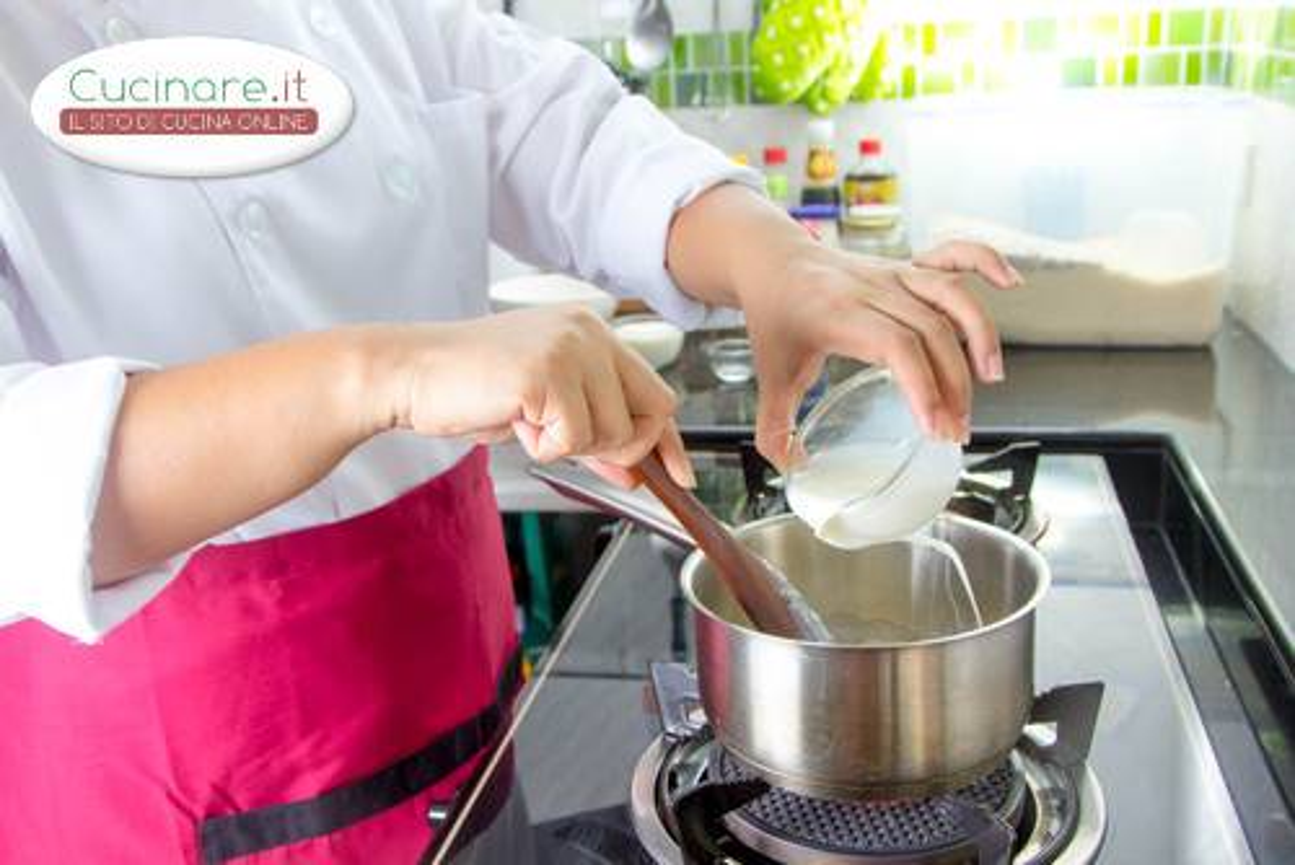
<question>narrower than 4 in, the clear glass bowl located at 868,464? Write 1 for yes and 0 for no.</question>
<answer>1</answer>
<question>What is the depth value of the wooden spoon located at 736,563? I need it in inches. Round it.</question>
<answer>34 in</answer>
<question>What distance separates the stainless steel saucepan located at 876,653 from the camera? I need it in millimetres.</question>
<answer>782 mm</answer>
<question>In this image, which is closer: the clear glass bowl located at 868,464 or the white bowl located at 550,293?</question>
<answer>the clear glass bowl</answer>
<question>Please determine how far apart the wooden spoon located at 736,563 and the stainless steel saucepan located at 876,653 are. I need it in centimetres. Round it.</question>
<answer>11 cm</answer>
